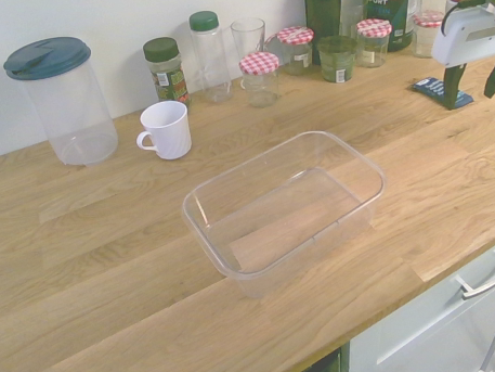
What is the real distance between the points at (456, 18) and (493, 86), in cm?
19.4
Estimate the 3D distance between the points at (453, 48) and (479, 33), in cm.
4.7
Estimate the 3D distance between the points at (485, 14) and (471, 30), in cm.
2.8
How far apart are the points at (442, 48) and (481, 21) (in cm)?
6.2
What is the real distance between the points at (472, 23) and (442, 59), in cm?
6.2
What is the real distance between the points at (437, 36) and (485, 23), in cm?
6.7
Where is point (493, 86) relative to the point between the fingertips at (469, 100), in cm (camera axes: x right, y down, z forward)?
3.8, -2.4, -0.5
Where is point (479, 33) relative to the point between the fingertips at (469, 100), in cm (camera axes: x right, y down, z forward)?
-3.5, -9.0, -11.6
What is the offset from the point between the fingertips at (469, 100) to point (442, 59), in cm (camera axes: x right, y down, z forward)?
-8.6, -5.3, -11.2
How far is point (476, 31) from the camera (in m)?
0.604
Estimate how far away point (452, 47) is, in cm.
59.9
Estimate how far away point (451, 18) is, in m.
0.586
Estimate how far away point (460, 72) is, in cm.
65.2
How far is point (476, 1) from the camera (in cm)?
58.4
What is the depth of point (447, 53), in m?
0.605
